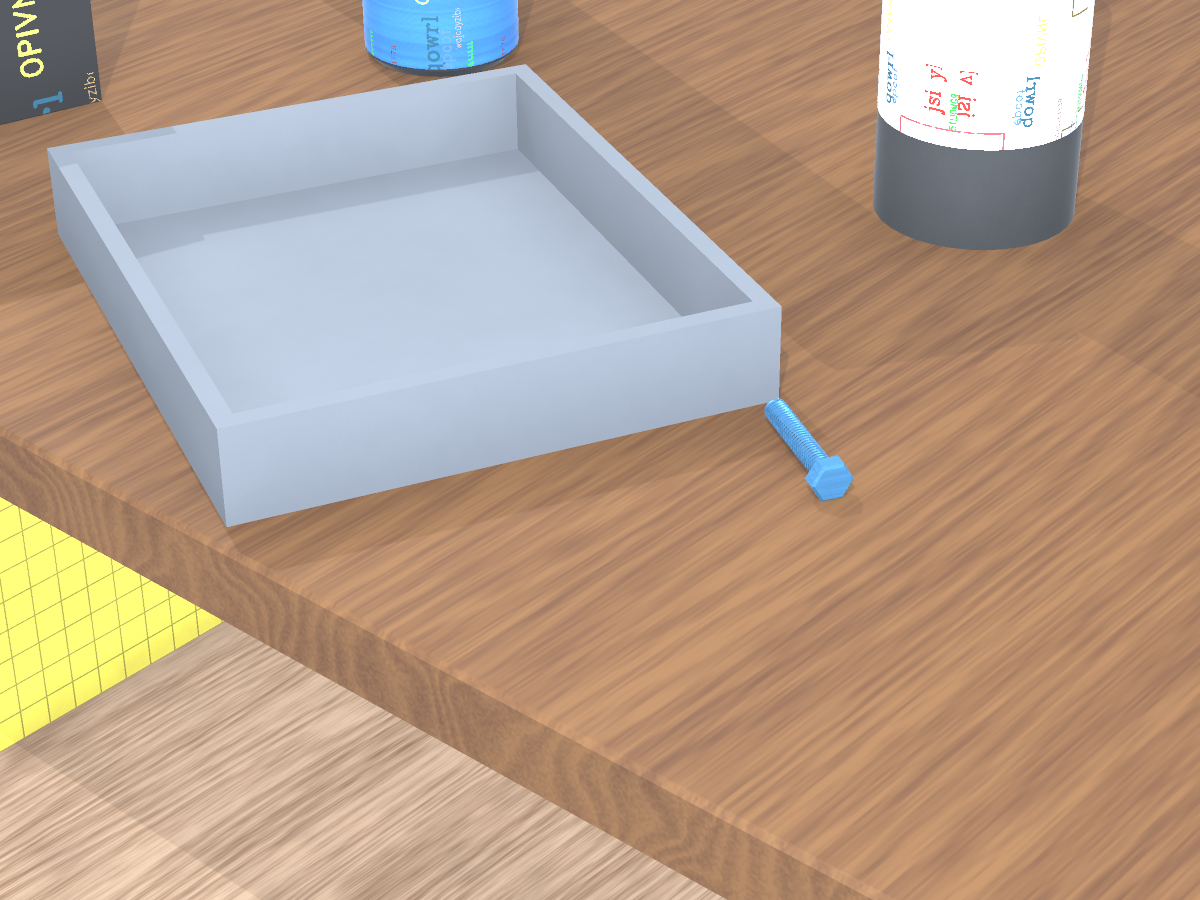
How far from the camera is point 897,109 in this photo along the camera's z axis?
0.945m

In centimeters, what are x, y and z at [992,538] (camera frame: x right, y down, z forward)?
(11.9, 2.7, 78.8)

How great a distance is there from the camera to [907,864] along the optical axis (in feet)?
2.163

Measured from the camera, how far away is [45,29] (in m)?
1.049

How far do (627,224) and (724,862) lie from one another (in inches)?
12.37

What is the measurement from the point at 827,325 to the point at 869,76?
22.2 cm

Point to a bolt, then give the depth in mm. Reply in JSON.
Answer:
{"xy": [818, 465], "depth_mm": 803}

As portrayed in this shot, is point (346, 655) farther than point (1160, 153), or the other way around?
point (1160, 153)

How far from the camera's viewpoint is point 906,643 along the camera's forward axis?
742mm

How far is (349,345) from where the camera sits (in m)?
0.890

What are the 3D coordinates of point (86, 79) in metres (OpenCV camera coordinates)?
(-0.211, -0.152, 1.069)

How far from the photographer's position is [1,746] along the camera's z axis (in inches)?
72.67

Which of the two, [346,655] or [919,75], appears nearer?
[346,655]

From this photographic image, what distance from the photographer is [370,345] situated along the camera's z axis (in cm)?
88.9

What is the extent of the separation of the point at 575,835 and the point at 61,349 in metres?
0.932

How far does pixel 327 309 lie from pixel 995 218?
0.803ft

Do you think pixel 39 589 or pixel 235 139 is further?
pixel 39 589

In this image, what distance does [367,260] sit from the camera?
37.18 inches
